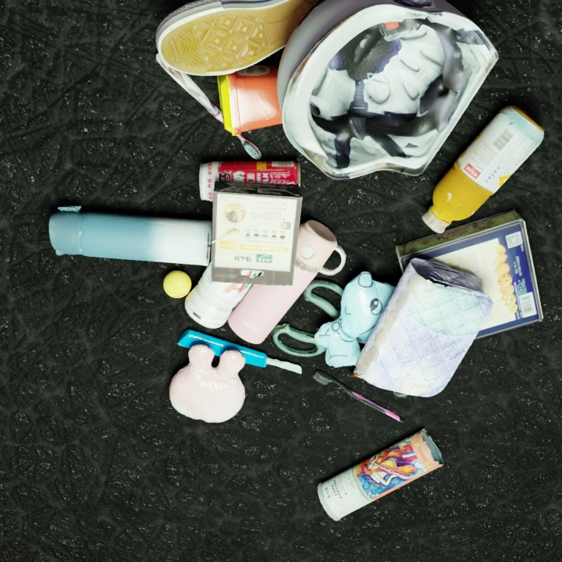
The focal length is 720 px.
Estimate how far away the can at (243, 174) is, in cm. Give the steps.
Opposite edges: (199, 183), (299, 167)
Physical size across the line of sight ≈ 13.6 cm
Size in pixels = √((299 - 199)² + (183 - 167)²) = 101 px
Depth = focal length · physical size / size in pixels = 720 · 13.6 / 101 = 97.0 cm
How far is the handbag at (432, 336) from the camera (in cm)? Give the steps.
Opposite edges: (462, 269), (395, 394)
Physical size across the line of sight ≈ 20.2 cm
Size in pixels = √((462 - 395)² + (394 - 269)²) = 142 px
Depth = focal length · physical size / size in pixels = 720 · 20.2 / 142 = 102.4 cm
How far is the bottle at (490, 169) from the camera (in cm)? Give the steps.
Opposite edges: (529, 117), (430, 228)
Physical size across the line of sight ≈ 19.9 cm
Size in pixels = √((529 - 430)² + (228 - 117)²) = 149 px
Depth = focal length · physical size / size in pixels = 720 · 19.9 / 149 = 96.2 cm
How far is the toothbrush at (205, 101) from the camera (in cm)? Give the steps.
Opposite edges: (157, 53), (261, 157)
Physical size across the line of sight ≈ 19.1 cm
Size in pixels = √((261 - 157)² + (157 - 53)²) = 147 px
Depth = focal length · physical size / size in pixels = 720 · 19.1 / 147 = 93.6 cm
